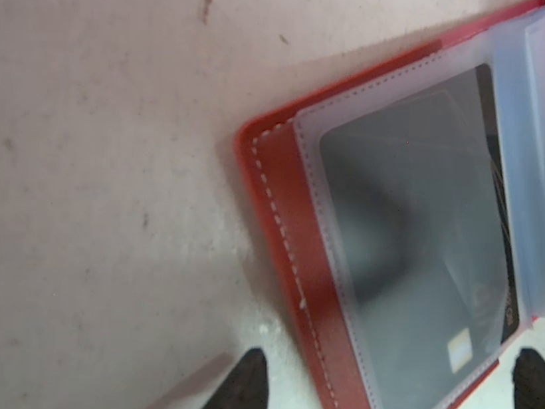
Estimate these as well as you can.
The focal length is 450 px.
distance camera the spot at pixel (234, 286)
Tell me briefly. About 10.9 centimetres.
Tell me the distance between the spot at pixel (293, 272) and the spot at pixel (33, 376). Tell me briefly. 4.8 centimetres
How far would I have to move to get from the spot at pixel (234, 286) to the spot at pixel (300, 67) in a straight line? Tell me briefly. Somewhere around 4.8 centimetres.
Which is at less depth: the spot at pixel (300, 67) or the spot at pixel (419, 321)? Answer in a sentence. The spot at pixel (300, 67) is closest.
